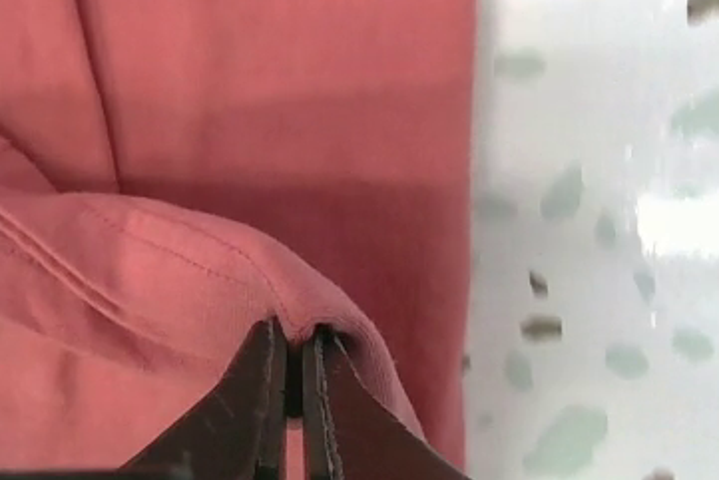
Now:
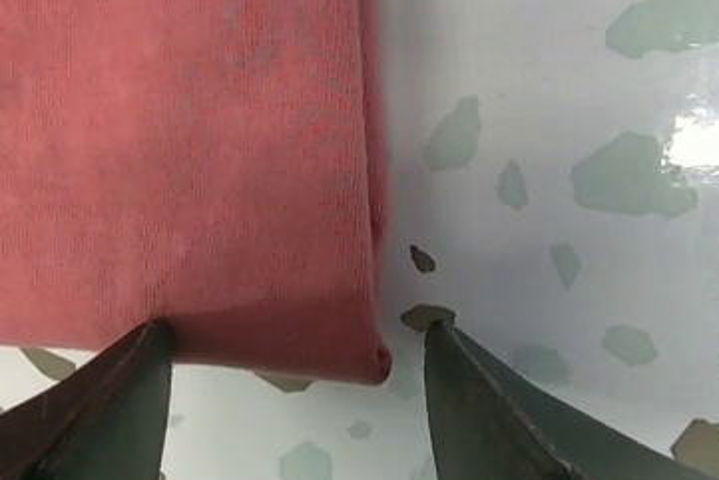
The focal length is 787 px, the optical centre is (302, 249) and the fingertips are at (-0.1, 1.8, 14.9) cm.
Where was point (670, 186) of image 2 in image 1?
[717, 228]
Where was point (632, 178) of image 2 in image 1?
[690, 222]
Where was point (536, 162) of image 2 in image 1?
[621, 212]
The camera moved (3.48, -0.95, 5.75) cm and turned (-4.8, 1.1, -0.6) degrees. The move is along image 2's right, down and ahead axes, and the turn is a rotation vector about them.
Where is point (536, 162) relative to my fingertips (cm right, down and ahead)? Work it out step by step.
In image 1: (621, 212)
Lens distortion: small
Without the rotation = (621, 212) rotated by (4.8, -1.1, 0.6) degrees = (606, 149)
Parallax in x = 606 - 536 = 70 px
Pixels from centre = 606 - 302 = 304 px
Depth = (focal length * move right - pixels from centre * move ahead) / parallax = (787 * 3.48 - 304 * 5.75) / 70 = (2738.76 - 1748) / 70 = 990.76 / 70 = 14.2 cm
Right of the camera = (x - centre x) * depth / focal length = (536 - 302) * 14.2 / 787 = 4.2 cm
Down from the camera = (y - centre y) * depth / focal length = (162 - 249) * 14.2 / 787 = -1.6 cm
Offset = (right, down, depth) - fingertips = (4.2, -1.6, 14.2) - (-0.1, 1.8, 14.9) = (4.3, -3.4, -0.7) cm
Between the fingers? no
